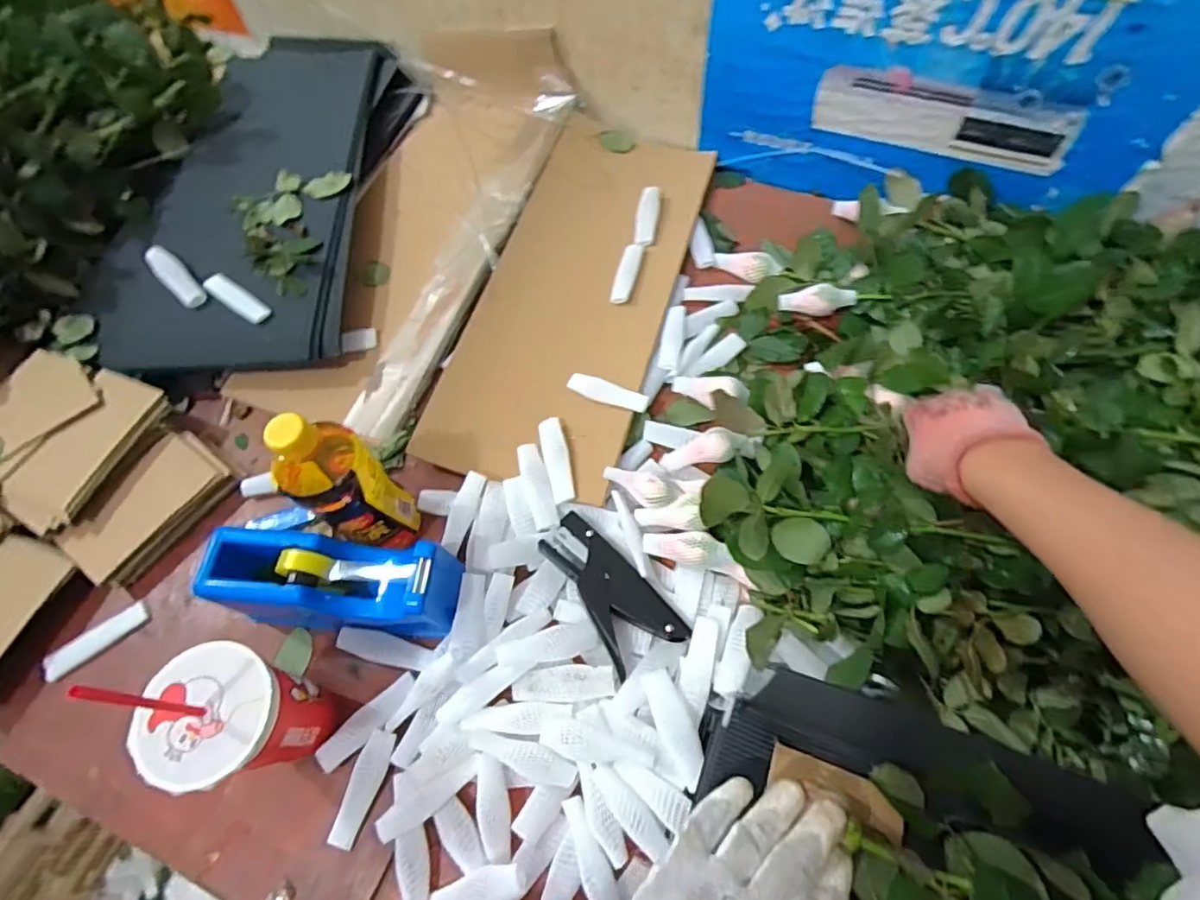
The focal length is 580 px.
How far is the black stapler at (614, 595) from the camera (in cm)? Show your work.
Opposite edges: (540, 538), (626, 677)
Physical span ≈ 14.5 cm
Span in pixels = √((626 - 540)² + (677 - 538)²) = 163 px
Depth = focal length × physical span / span in pixels = 580 × 14.5 / 163 = 51.6 cm
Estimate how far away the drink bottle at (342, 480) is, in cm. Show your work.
Opposite edges: (266, 423), (416, 542)
Physical span ≈ 15.9 cm
Span in pixels = √((416 - 266)² + (542 - 423)²) = 191 px
Depth = focal length × physical span / span in pixels = 580 × 15.9 / 191 = 48.3 cm
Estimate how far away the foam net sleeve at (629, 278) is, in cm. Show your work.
Opposite edges: (637, 244), (616, 305)
Physical span ≈ 7.6 cm
Span in pixels = √((637 - 616)² + (305 - 244)²) = 65 px
Depth = focal length × physical span / span in pixels = 580 × 7.6 / 65 = 67.8 cm
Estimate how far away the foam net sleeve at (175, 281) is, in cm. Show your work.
Opposite edges: (148, 248), (202, 305)
Physical span ≈ 8.8 cm
Span in pixels = √((202 - 148)² + (305 - 248)²) = 79 px
Depth = focal length × physical span / span in pixels = 580 × 8.8 / 79 = 64.6 cm
